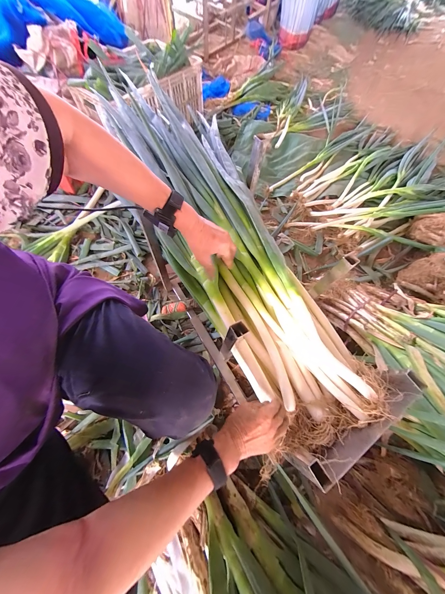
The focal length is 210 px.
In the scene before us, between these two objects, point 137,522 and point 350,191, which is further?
point 350,191

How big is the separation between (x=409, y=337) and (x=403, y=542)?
0.452m

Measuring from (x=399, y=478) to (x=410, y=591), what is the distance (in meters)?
0.194

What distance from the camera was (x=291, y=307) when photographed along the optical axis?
0.486 metres

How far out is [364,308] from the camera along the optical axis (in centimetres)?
69.9

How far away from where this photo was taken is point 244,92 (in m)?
1.282

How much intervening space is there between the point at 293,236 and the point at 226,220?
57.9 cm

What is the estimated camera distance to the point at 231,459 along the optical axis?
318 mm

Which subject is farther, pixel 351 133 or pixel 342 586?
pixel 351 133

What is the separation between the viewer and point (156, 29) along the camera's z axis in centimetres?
131.2

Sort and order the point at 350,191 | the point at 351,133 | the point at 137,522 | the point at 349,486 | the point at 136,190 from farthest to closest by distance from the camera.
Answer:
the point at 351,133 → the point at 350,191 → the point at 349,486 → the point at 136,190 → the point at 137,522

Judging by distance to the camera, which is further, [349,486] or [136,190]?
[349,486]

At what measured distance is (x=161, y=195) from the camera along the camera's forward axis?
1.107 feet

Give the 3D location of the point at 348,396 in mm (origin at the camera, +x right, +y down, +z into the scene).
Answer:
(260, 206, 427)

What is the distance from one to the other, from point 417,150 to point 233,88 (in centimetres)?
117.1

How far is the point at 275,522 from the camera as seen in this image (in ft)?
1.594

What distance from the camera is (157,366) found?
285 millimetres

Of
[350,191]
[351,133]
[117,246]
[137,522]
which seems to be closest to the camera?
[137,522]

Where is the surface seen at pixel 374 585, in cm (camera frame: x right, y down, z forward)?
(30.5, 57.5, 41.1)

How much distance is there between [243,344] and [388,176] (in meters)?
1.273

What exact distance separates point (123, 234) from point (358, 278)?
101.8cm

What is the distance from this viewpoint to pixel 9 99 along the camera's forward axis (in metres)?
0.190

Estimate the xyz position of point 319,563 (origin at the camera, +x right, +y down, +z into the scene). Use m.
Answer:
(0.203, 0.556, 0.430)
